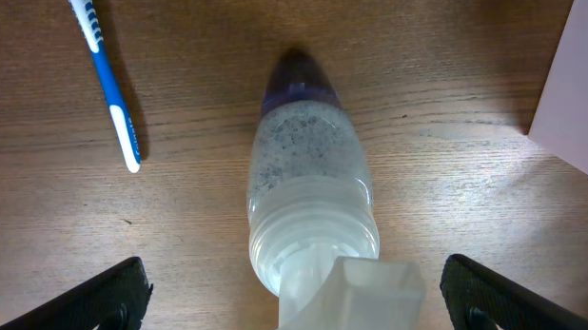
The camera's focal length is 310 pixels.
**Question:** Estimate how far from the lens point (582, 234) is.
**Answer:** 25.6 centimetres

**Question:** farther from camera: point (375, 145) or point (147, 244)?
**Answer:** point (147, 244)

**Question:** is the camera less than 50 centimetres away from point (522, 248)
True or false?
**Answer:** true

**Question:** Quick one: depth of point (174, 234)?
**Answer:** 25.2 centimetres

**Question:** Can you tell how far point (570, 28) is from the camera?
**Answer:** 17.4 centimetres

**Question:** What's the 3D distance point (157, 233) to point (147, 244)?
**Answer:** 1.6 centimetres

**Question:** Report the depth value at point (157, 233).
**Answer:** 25.2 centimetres

